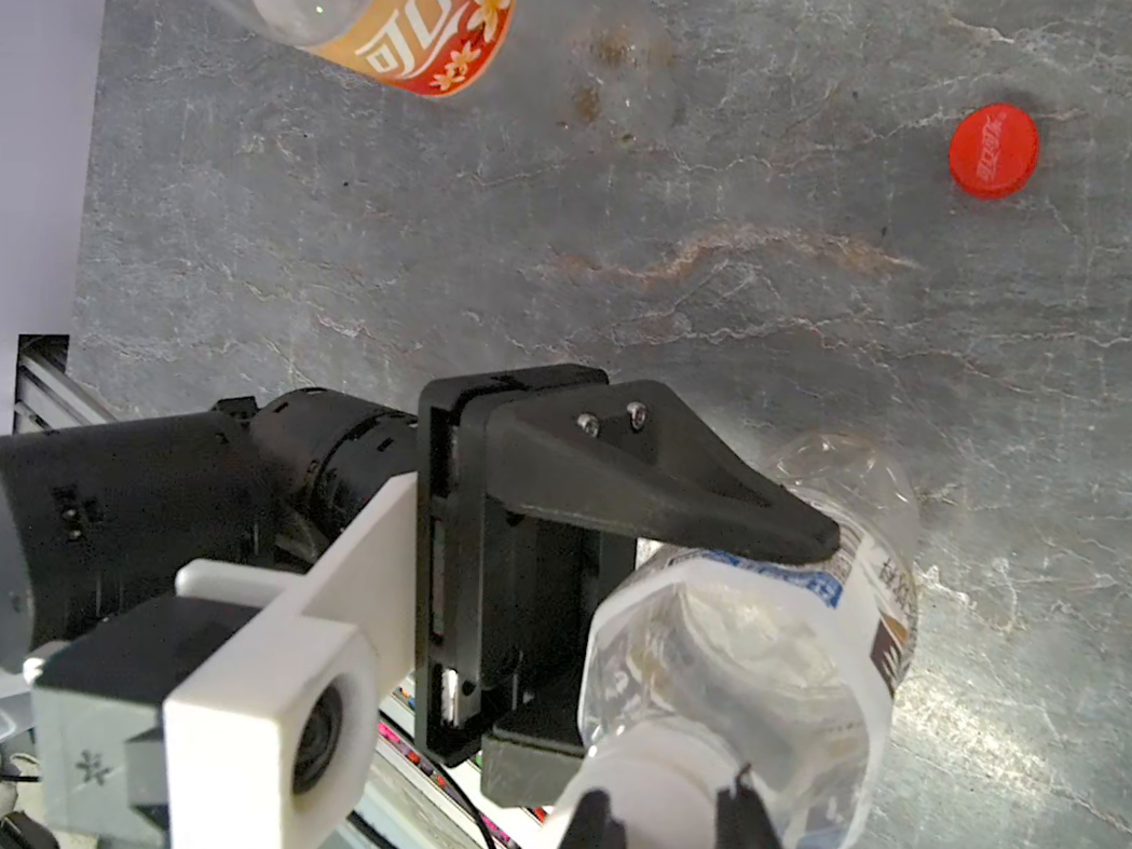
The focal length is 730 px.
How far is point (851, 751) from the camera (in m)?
0.133
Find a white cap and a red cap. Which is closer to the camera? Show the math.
White cap: at (659, 769), depth ≈ 10.2 cm
Red cap: at (997, 135), depth ≈ 25.2 cm
Comparison: 10.2 < 25.2
Closer to the camera: white cap
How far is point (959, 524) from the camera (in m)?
0.279
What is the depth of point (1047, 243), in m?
0.258
